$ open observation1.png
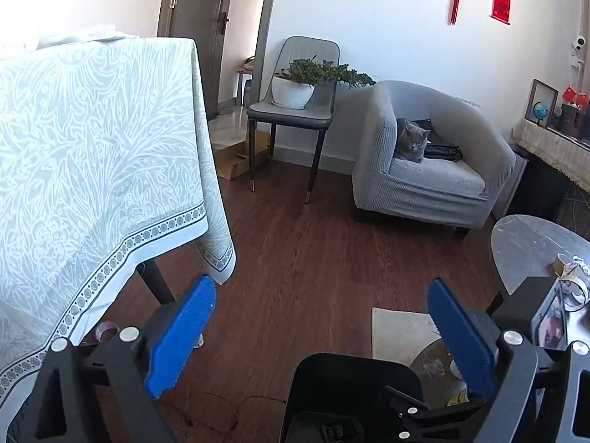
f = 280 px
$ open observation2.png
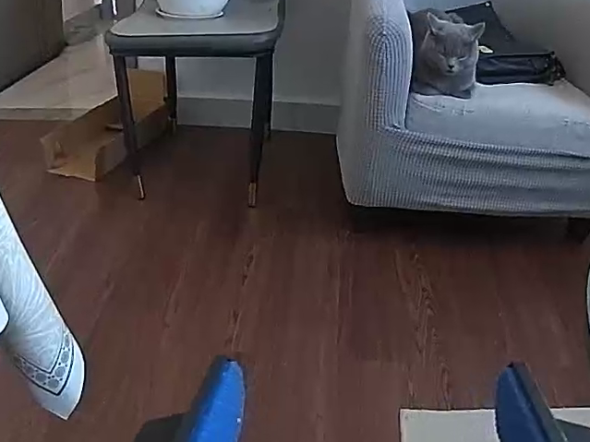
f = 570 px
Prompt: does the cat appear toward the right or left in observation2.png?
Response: Right.

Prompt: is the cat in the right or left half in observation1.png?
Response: Right.

